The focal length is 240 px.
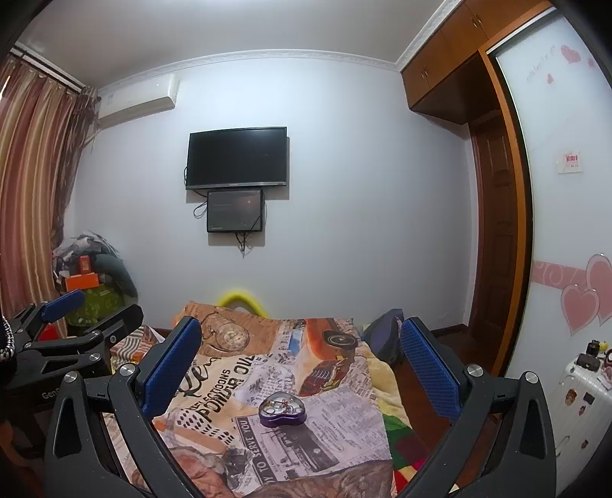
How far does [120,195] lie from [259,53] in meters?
1.667

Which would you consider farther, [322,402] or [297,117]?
[297,117]

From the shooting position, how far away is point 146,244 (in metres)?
1.562

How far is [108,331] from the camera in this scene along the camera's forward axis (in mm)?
104

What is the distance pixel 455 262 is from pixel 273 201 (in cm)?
163.0

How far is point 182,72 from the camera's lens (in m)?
1.433

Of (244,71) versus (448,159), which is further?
(448,159)

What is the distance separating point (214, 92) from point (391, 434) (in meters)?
2.184

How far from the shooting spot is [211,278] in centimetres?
163.0

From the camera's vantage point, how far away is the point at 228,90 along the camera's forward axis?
1498 millimetres

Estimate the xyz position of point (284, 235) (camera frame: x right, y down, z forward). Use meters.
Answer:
(-0.098, -0.125, 1.636)

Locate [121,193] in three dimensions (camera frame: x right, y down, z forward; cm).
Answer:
(-146.8, -49.7, 150.5)

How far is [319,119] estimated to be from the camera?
1.571 metres

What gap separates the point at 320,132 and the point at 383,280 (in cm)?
120.9

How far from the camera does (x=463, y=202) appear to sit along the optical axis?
1713 mm

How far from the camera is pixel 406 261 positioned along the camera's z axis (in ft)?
5.640
